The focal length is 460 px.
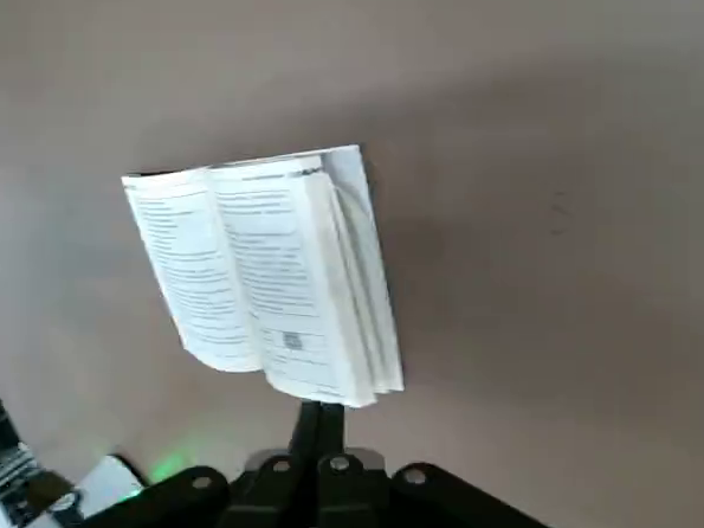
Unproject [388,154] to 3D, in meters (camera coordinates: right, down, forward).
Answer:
(0.029, -0.087, 0.362)

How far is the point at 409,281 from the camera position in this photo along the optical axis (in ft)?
1.311

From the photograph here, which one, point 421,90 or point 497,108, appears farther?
point 421,90

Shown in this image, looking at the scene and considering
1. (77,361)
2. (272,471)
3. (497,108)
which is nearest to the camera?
(272,471)

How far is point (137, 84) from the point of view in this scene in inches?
19.12

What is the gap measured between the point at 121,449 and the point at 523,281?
93.9 centimetres

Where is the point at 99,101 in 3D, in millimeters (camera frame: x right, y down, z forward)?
(-295, -191, 531)

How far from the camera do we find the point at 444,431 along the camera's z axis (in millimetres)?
449

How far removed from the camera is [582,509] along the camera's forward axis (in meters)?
0.397

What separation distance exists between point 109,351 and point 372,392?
56.9 cm

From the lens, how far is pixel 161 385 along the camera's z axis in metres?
0.732

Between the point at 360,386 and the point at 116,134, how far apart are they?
409 mm

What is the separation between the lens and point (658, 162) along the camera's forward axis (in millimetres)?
271

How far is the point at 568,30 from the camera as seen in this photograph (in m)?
0.268

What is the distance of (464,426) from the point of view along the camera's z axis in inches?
17.00

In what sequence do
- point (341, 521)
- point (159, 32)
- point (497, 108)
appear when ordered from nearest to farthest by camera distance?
point (341, 521), point (497, 108), point (159, 32)

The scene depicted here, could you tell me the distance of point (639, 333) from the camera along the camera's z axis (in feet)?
1.032

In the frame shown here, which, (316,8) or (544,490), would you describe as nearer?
(316,8)

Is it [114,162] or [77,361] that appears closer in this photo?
[114,162]

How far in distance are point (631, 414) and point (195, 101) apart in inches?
18.43

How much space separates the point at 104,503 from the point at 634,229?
101.7 centimetres

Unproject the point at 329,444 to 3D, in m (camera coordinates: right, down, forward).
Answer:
(-0.006, 0.047, 0.120)

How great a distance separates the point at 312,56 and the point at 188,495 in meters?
0.342
